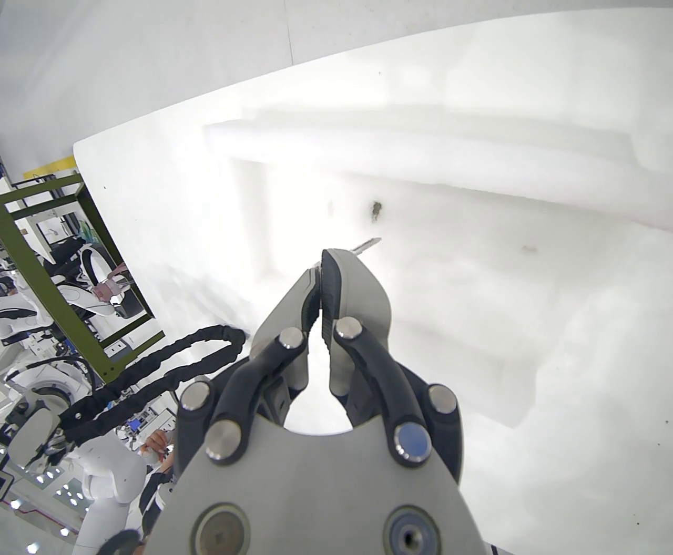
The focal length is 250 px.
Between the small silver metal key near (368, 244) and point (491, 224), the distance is 77mm.
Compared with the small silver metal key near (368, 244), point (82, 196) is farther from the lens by 855mm.
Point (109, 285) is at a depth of 983mm.
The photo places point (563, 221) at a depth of 115mm.
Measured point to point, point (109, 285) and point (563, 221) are 1313mm apart.
